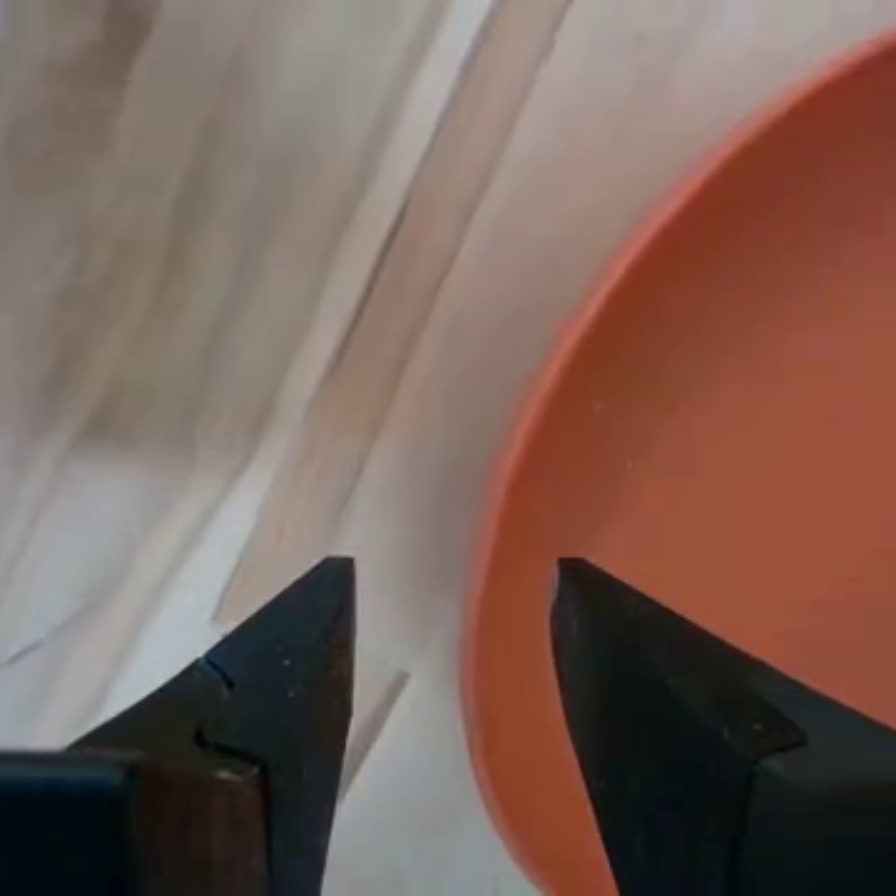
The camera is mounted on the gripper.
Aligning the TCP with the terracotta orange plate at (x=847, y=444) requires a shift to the right.
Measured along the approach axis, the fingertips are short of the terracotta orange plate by 0.068 m.
